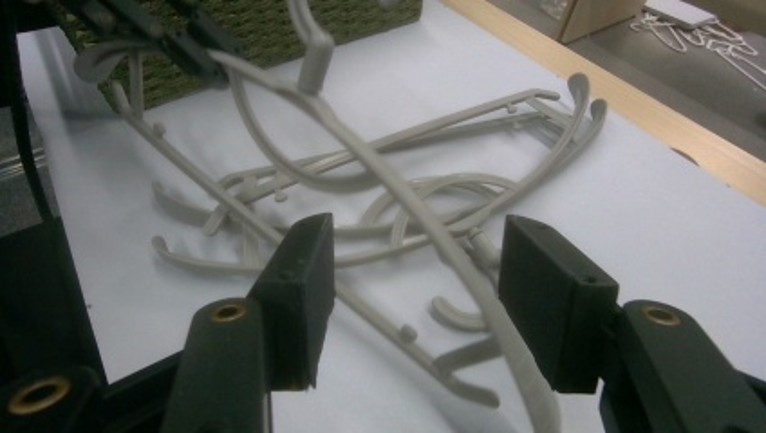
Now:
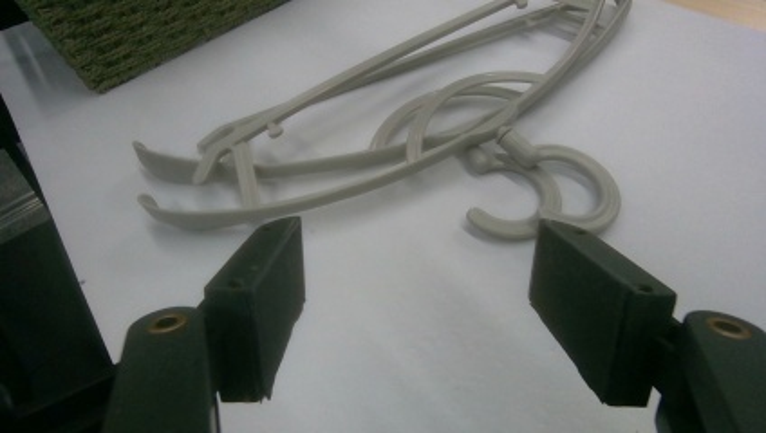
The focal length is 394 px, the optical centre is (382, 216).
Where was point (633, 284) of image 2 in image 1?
on the gripper
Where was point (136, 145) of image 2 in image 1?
[155, 186]
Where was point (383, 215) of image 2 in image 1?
[363, 289]
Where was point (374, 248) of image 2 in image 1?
[351, 318]
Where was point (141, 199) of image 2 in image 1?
[155, 241]
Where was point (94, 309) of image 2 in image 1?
[99, 336]
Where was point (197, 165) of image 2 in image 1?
[209, 216]
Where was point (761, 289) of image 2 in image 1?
hidden
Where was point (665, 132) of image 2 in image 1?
[608, 252]
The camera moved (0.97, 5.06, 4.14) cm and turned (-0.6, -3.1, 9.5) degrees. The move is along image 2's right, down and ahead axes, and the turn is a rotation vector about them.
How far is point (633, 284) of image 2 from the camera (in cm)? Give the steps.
Same point in image 1: it moves with the camera, so can't triangulate
Depth by eye ≈ 7.0 cm
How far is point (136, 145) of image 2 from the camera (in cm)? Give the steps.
Same point in image 1: (155, 186)
Lens distortion: small
Corrected for the turn = (155, 186) rotated by (0.6, 3.1, -9.5) degrees = (180, 218)
Disparity in y = 218 - 145 = 73 px
Pixels from centre = 218 - 216 = 2 px
Depth = (focal length * move down - pixels from centre * move ahead) / disparity = (394 * 5.06 - 2 * 4.14) / 73 = (1993.64 - 8.28) / 73 = 1985.36 / 73 = 27.2 cm
